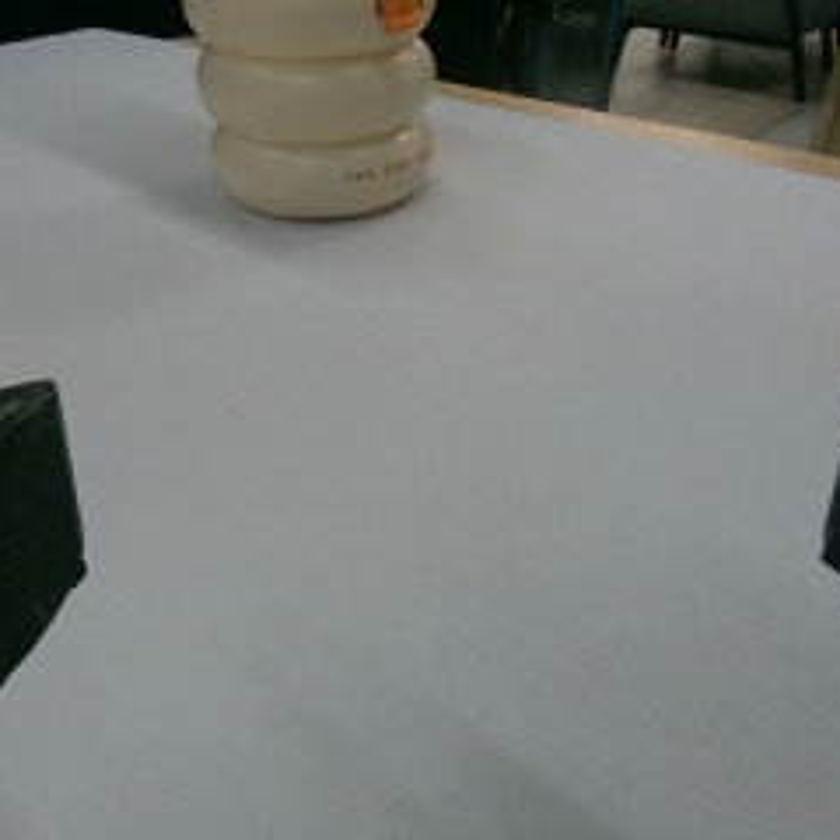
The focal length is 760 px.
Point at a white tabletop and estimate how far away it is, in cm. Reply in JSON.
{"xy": [498, 435], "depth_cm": 21.5}
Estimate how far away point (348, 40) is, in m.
0.287
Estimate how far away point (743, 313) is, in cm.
26.6
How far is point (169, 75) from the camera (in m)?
0.541
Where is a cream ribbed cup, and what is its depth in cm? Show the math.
Location: (316, 120)
Edges: (208, 110), (421, 110)
Size in the image = 421 - 208 = 213 px
True size ≈ 8.9 cm
Depth = focal length × true size / size in the image = 760 × 8.9 / 213 = 31.8 cm
